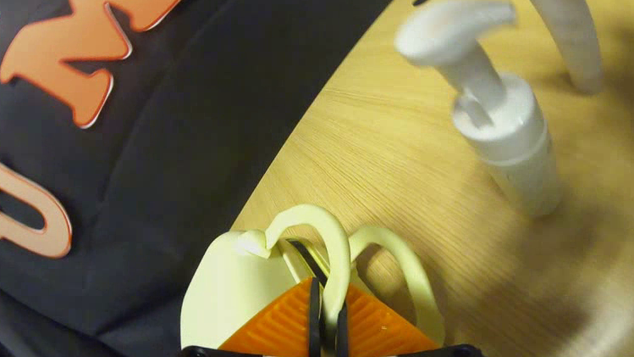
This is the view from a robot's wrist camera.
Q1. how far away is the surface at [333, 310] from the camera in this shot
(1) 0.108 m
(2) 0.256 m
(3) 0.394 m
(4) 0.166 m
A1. 1

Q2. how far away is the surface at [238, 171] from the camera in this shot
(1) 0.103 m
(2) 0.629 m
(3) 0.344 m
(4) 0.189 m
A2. 2

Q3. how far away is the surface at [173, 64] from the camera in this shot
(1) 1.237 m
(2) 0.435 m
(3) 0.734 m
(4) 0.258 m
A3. 2

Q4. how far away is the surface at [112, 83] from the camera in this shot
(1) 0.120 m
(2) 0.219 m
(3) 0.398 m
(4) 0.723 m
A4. 3

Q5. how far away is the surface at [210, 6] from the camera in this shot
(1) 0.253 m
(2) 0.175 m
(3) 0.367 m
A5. 3

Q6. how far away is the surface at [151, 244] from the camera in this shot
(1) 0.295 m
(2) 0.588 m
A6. 2

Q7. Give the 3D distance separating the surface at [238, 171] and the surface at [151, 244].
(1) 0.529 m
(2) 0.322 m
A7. 2

